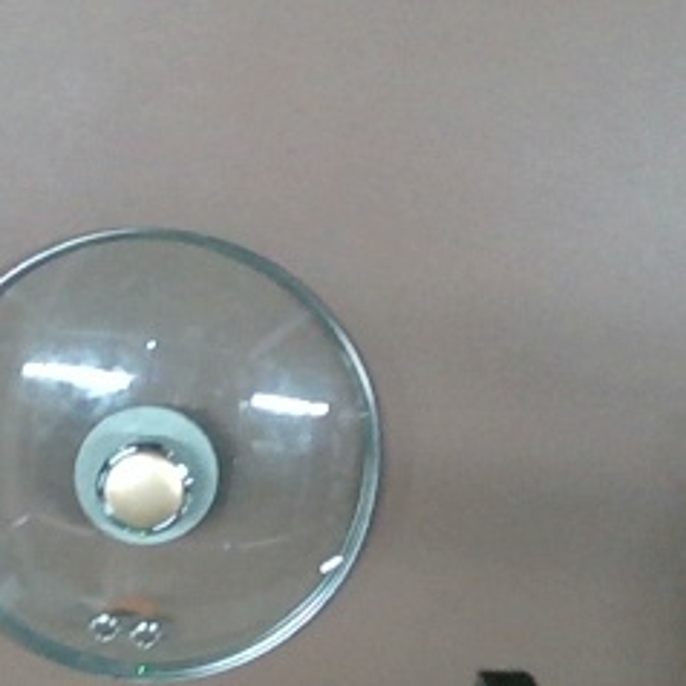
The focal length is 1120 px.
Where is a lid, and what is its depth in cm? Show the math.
Pixel: (154, 428)
Edge pixels: (149, 232), (149, 678)
Span in the image = 678 - 232 = 446 px
Real span: about 23.7 cm
Depth = focal length * real span / span in the image = 1120 * 23.7 / 446 = 59.5 cm
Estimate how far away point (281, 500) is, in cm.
58.9
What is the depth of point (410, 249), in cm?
58.0
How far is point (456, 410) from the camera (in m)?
0.588
